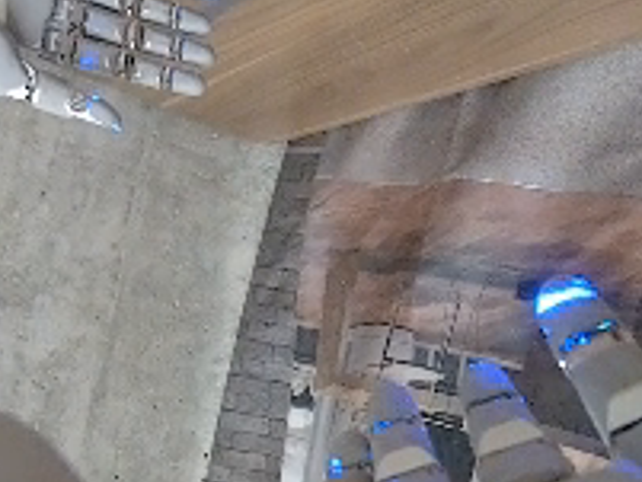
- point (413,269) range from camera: 30 inches
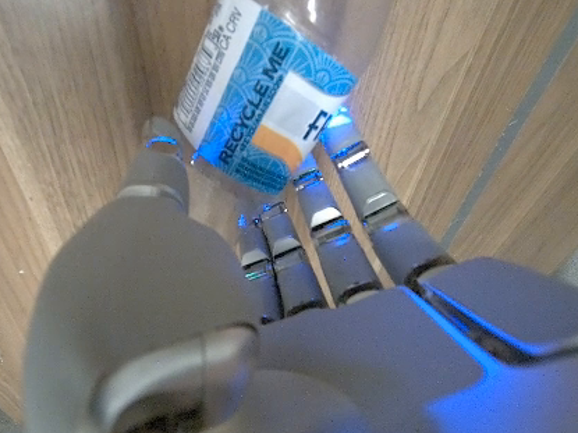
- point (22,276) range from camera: 7 inches
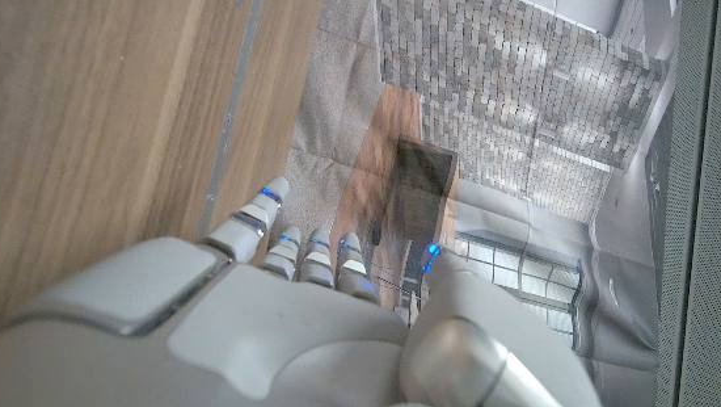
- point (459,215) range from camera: 22 inches
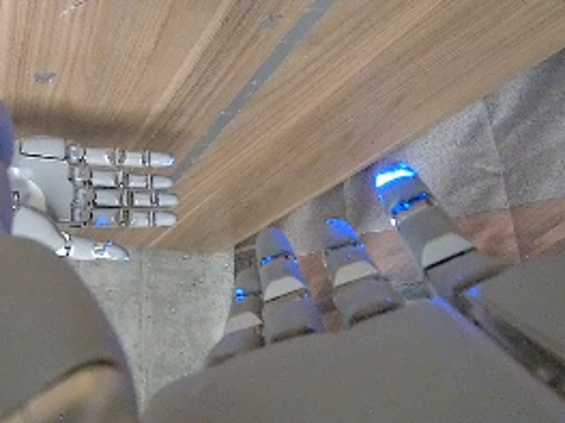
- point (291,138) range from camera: 25 inches
